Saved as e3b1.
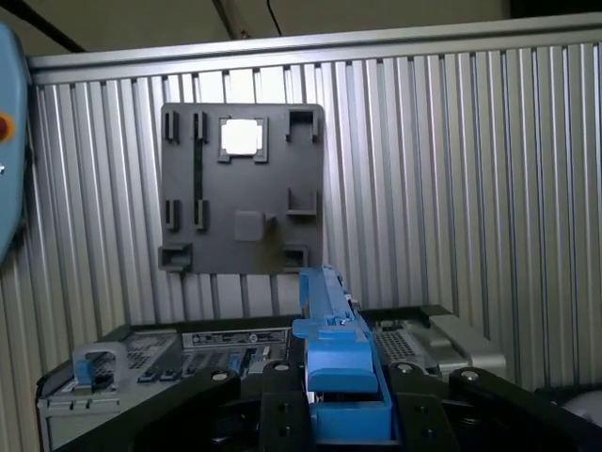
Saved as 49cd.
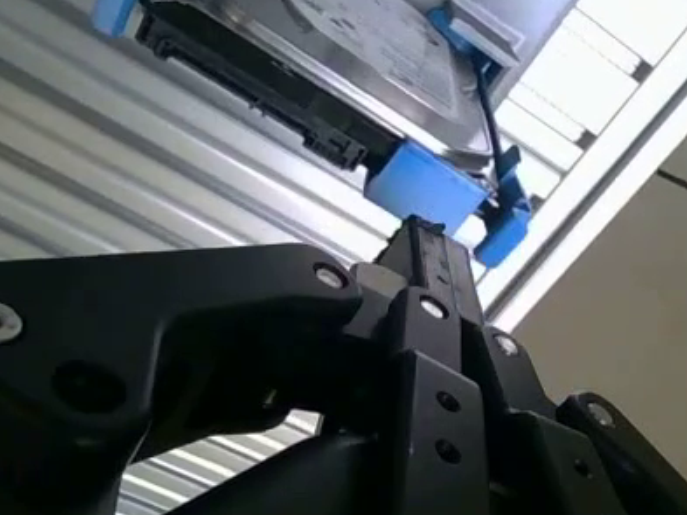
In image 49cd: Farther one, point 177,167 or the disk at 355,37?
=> point 177,167
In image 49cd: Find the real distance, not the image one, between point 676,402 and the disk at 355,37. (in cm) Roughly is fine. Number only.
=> 149
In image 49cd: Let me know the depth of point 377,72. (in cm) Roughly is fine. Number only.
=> 19
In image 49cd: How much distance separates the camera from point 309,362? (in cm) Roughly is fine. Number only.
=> 11
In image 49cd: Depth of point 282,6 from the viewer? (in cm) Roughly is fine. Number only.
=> 19
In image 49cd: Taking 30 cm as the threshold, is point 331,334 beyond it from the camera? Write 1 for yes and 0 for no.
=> 0
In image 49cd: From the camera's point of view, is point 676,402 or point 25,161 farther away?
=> point 676,402
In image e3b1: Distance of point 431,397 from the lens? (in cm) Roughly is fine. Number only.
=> 9
